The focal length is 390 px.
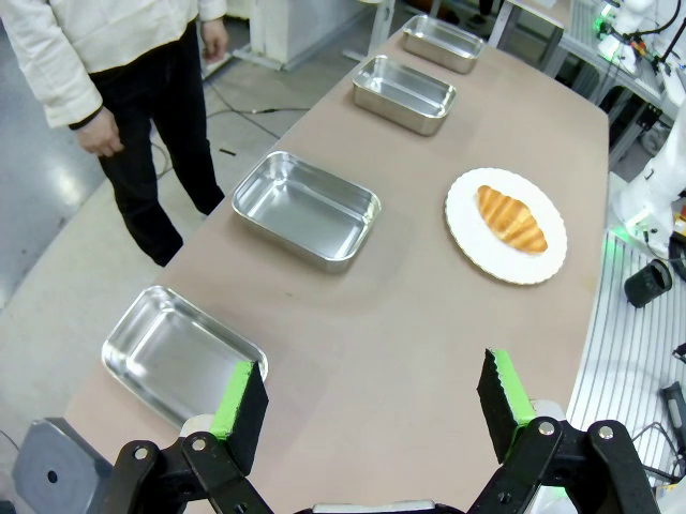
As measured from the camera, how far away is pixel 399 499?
39.9cm

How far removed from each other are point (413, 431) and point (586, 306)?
1.181ft

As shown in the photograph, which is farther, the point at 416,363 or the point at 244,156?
the point at 244,156

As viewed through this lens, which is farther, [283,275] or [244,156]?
[244,156]

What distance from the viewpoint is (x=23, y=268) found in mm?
1381

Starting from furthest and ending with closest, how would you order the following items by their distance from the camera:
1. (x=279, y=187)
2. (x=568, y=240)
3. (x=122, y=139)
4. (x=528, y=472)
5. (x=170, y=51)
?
(x=122, y=139), (x=170, y=51), (x=568, y=240), (x=279, y=187), (x=528, y=472)

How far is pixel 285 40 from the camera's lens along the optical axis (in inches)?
76.30

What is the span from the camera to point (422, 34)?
0.84 m

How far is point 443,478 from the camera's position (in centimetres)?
41.6

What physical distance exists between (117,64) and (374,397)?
29.97 inches

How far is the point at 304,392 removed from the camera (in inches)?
17.73

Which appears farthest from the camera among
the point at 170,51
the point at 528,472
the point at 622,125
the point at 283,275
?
the point at 622,125

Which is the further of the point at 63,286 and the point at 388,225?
the point at 63,286

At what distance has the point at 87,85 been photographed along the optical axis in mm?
552

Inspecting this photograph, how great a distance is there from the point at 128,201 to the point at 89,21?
615 millimetres

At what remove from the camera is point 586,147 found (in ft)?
2.42

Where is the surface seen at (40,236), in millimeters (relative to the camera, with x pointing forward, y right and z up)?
(1462, -1452, 128)

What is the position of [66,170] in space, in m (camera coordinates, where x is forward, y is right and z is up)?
(1.639, -1.448, 0.483)

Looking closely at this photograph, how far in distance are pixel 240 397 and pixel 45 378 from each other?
166.3 cm

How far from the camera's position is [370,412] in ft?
1.47

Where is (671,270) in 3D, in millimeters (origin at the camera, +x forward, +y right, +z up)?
(793, 903, -21)

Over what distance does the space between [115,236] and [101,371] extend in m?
1.32

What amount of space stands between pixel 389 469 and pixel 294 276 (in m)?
0.28
